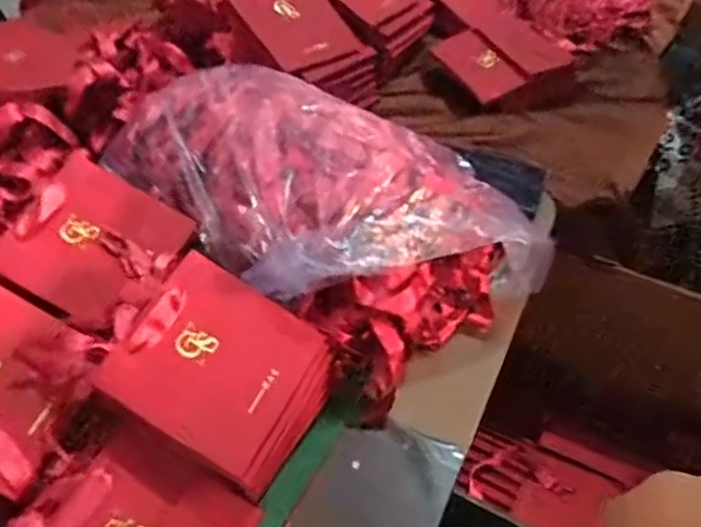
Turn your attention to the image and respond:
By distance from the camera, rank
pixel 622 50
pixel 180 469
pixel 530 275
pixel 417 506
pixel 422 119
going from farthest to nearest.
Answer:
1. pixel 622 50
2. pixel 422 119
3. pixel 530 275
4. pixel 417 506
5. pixel 180 469

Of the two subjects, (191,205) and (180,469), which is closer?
(180,469)

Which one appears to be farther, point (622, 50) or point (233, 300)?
point (622, 50)

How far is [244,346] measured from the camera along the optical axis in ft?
1.801

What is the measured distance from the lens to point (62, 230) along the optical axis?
61.0 cm

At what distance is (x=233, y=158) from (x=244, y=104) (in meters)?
0.059

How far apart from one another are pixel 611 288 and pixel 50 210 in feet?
2.164

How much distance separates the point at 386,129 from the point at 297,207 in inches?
5.28

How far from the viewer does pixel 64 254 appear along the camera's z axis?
0.601 meters

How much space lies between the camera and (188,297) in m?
0.543

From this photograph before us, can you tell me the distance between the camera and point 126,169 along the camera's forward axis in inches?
27.21

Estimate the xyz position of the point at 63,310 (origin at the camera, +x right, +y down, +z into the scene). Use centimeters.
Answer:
(-25.5, 4.2, 57.9)

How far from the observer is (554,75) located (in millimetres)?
874

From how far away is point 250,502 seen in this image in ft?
1.775

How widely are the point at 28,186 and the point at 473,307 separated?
48.4cm

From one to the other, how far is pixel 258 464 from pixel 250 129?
1.042 ft

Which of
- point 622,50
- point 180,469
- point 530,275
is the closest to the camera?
point 180,469

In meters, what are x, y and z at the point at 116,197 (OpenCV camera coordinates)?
(-0.235, -0.066, 0.656)

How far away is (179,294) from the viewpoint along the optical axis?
0.544m

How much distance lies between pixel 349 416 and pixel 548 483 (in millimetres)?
415

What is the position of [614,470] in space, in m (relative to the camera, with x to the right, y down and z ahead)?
(0.367, 0.287, 0.922)

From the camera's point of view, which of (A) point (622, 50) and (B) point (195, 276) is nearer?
(B) point (195, 276)

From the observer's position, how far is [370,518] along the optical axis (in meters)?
0.571
